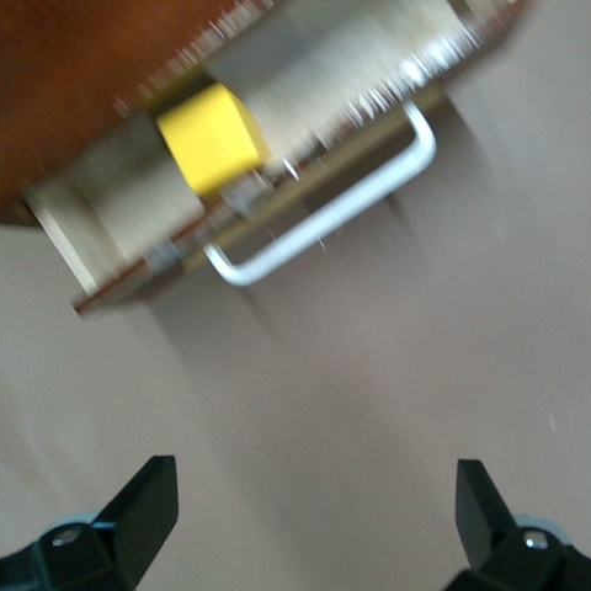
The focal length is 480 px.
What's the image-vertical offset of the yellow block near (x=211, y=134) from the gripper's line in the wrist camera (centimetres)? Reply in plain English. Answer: You need 14.4cm up.
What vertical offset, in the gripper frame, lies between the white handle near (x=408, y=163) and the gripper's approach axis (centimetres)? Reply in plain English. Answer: Just 12.8cm up.
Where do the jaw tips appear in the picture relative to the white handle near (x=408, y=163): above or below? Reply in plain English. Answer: The jaw tips appear below the white handle near (x=408, y=163) in the picture.
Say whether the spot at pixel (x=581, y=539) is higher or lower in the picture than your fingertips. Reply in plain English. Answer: The spot at pixel (x=581, y=539) is lower in the picture.
